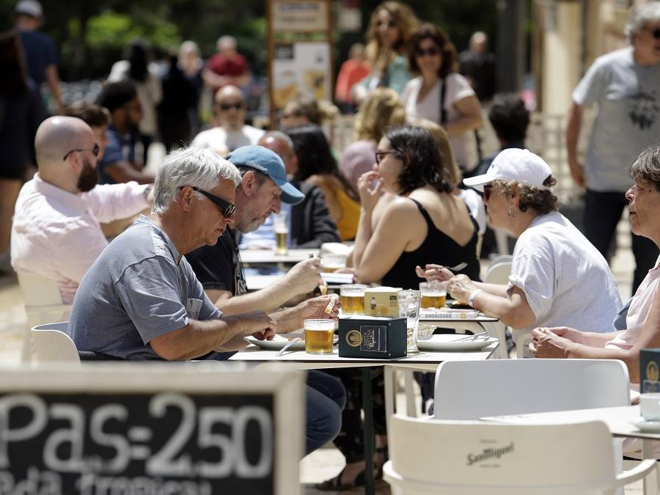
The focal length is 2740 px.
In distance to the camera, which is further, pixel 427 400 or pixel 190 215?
pixel 427 400

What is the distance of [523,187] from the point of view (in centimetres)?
1014

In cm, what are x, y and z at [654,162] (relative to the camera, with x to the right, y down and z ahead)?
(102, -27, 865)

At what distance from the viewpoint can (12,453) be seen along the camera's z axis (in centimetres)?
543

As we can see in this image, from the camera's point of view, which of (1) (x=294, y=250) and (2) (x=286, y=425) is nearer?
(2) (x=286, y=425)

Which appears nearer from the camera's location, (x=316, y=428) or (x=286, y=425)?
(x=286, y=425)

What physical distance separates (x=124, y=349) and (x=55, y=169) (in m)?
4.22

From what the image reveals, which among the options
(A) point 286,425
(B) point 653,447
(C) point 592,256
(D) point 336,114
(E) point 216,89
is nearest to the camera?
(A) point 286,425

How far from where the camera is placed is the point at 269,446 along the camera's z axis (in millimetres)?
5347

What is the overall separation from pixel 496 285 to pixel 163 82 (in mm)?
24746

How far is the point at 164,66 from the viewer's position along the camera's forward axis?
126 feet

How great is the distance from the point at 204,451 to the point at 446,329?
20.0 feet

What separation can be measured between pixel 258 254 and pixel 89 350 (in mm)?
6202

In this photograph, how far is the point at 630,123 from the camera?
51.2 ft

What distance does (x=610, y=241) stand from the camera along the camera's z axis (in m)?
15.6

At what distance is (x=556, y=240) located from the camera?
9.79 m

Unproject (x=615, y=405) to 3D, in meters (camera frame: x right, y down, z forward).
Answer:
(0.79, 0.44, 7.59)

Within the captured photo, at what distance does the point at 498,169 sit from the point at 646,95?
5530 mm

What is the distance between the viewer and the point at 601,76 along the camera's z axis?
1569 centimetres

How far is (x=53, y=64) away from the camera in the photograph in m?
26.2

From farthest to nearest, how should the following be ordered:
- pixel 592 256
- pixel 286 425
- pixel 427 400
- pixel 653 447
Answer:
pixel 427 400 → pixel 592 256 → pixel 653 447 → pixel 286 425

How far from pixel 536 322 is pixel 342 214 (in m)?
6.50

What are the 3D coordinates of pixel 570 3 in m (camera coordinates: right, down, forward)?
(4.27, -4.33, 48.72)
